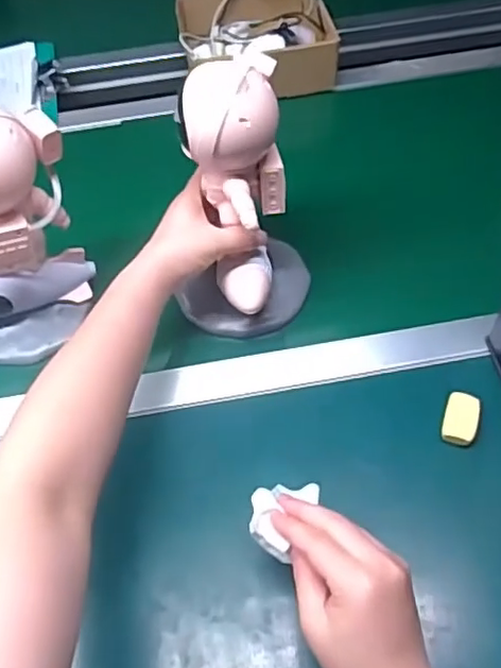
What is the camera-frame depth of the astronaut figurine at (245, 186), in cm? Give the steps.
Opposite edges: (215, 58), (250, 336)
Actual span across the view ≈ 24.5 cm
Span in the image = √((250 − 215)² + (336 − 58)²) = 280 px
Focal length ≈ 630 px
Distance = focal length × actual span / span in the image = 630 × 24.5 / 280 = 55.1 cm
